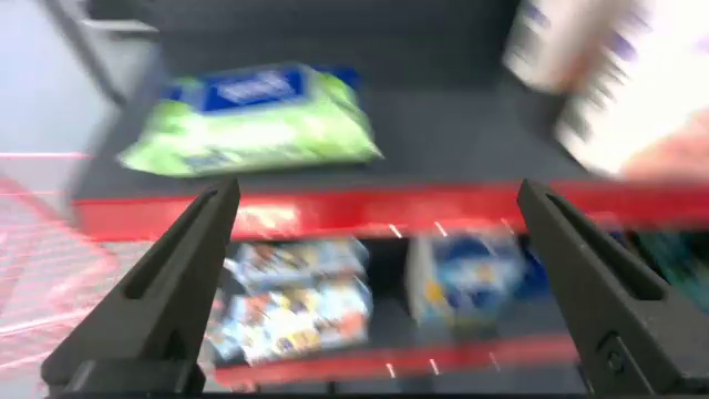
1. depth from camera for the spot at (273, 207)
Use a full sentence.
Measured from the camera, the spot at (273, 207) is 12.2 in away.
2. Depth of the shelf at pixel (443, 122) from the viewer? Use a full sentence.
The picture puts the shelf at pixel (443, 122) at a depth of 15.1 in.
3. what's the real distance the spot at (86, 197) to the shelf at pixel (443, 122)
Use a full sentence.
As the crow flies, the spot at (86, 197) to the shelf at pixel (443, 122) is 13.1 in.
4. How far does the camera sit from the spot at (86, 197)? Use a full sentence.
The estimated depth of the spot at (86, 197) from the camera is 11.9 in.
